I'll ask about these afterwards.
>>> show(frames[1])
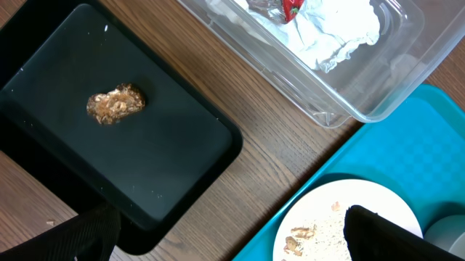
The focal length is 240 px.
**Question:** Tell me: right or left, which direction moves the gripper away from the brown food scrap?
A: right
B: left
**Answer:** A

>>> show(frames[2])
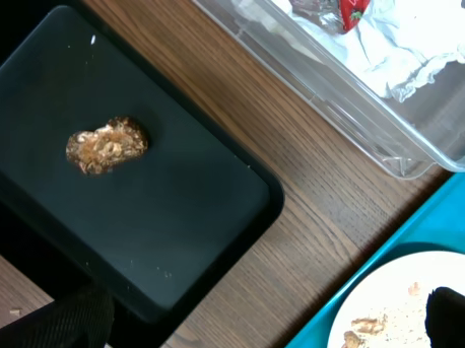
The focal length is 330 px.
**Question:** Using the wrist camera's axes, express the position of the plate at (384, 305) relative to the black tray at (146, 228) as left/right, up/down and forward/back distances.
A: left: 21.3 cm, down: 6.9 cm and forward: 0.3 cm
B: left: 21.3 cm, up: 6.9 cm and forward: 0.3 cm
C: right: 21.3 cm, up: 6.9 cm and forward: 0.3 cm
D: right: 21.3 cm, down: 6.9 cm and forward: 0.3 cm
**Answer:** D

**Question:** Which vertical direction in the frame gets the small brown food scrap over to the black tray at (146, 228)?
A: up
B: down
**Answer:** B

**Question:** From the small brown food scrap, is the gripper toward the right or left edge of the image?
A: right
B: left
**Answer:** A

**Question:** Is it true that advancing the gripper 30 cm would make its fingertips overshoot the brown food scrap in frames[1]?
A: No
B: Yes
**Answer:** B

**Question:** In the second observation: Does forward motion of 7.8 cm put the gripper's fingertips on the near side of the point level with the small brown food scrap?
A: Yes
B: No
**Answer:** A

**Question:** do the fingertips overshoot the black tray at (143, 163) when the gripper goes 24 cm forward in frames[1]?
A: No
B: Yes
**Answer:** B

